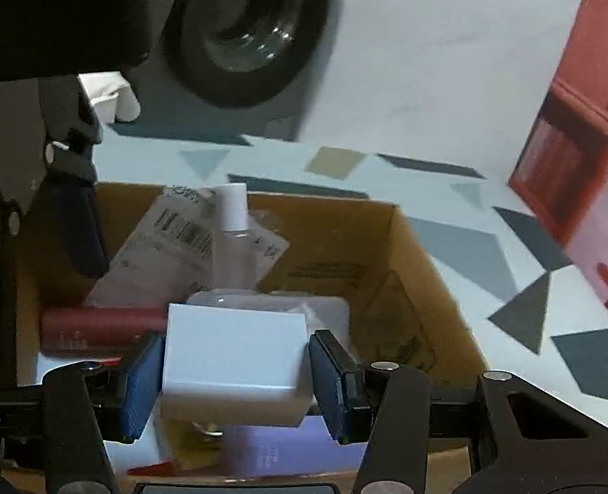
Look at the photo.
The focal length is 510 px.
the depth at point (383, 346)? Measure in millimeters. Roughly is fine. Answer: 282 millimeters.
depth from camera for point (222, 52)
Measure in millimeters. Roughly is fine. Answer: 1233 millimeters.
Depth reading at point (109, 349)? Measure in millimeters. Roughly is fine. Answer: 262 millimeters.
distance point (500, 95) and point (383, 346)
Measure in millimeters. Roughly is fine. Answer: 1062 millimeters.
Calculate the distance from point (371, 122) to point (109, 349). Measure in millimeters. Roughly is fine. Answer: 1264 millimeters.
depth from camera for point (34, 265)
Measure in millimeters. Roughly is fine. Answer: 244 millimeters.
